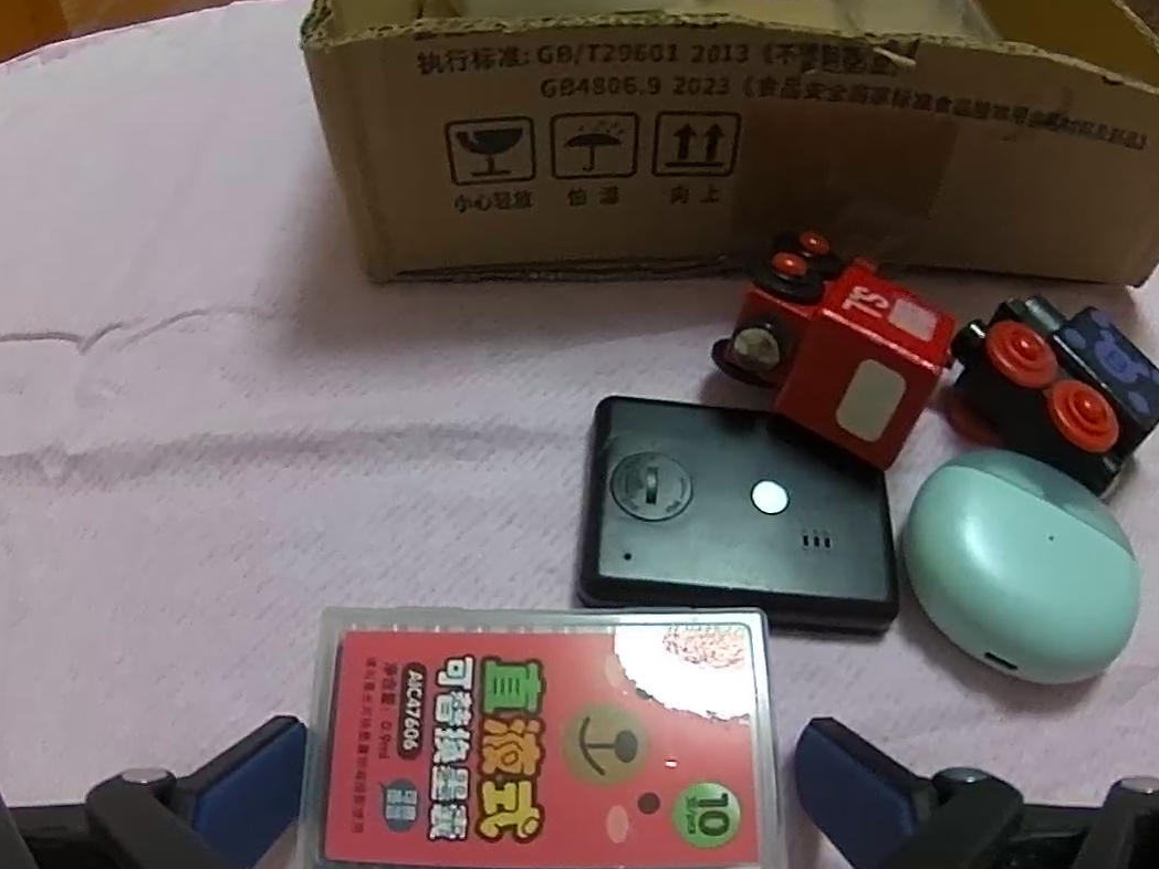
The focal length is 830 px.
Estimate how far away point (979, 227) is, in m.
0.198
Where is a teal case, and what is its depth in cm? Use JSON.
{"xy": [1020, 587], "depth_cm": 14.8}
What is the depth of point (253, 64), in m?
0.282
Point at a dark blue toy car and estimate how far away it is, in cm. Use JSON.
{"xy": [1064, 394], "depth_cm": 16.4}
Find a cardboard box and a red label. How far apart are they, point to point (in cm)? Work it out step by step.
Cardboard box: at (787, 156), depth: about 18.0 cm
Red label: at (544, 747), depth: about 14.1 cm
Difference in the image plane: about 14.2 cm
Depth difference = 18.0 - 14.1 = 3.9 cm
Straight-line distance = sqrt(difference in the image plane^2 + depth difference^2) = sqrt(14.2^2 + 3.9^2) = 14.7 cm
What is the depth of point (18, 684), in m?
0.158
